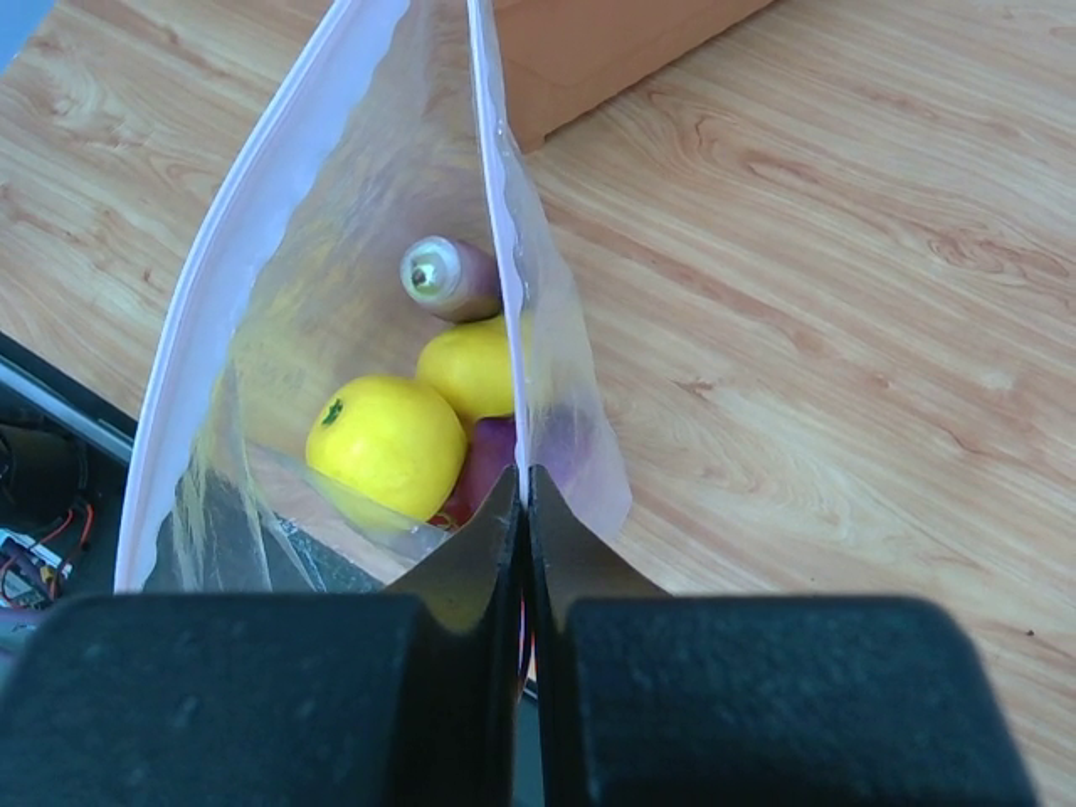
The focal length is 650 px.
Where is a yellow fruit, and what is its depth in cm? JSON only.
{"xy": [387, 436], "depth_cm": 30.3}
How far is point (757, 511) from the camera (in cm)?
38.8
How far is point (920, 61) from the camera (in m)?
0.435
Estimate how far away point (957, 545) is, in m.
0.372
